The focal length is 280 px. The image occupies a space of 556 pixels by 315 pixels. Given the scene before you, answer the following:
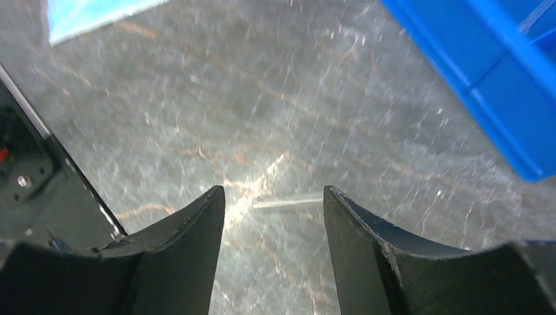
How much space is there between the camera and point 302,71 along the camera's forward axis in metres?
0.281

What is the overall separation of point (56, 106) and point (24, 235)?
0.151 metres

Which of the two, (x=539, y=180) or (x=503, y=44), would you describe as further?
(x=539, y=180)

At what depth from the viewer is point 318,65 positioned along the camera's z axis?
10.95 inches

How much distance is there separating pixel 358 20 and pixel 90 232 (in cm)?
34.9

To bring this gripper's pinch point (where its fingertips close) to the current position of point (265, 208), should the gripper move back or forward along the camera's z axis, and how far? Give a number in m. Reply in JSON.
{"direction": "forward", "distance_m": 0.111}

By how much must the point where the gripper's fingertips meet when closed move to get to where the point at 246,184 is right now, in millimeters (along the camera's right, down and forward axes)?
(-27, 8, 119)

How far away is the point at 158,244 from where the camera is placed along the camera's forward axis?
0.074 metres

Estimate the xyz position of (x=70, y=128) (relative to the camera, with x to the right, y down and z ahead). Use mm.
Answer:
(-241, -35, 329)

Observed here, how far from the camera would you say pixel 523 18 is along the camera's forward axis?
24.0 centimetres

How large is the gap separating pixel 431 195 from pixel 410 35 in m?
0.147

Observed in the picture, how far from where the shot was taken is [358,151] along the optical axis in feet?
0.830

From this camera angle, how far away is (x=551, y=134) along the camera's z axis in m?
0.175

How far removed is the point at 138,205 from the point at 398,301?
0.930 feet

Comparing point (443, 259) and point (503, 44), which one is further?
point (503, 44)

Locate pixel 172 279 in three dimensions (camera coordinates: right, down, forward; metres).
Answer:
(-0.027, 0.032, 0.074)

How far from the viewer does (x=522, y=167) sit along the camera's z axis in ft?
0.702

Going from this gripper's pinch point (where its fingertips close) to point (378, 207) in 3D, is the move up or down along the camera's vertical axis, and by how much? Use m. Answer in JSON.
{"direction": "down", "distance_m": 0.025}

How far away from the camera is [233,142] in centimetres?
28.1

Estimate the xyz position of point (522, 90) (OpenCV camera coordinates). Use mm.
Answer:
(154, -43, 176)

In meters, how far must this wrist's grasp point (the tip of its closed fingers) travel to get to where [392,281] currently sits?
0.093

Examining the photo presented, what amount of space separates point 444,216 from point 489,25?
14.1cm

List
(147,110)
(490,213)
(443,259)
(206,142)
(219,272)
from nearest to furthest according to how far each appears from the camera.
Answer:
(443,259)
(490,213)
(219,272)
(206,142)
(147,110)

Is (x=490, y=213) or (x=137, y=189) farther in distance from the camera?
(x=137, y=189)

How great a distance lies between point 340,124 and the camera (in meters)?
0.262

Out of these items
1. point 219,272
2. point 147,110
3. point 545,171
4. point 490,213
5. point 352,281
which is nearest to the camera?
point 352,281

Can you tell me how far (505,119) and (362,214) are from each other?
0.179 meters
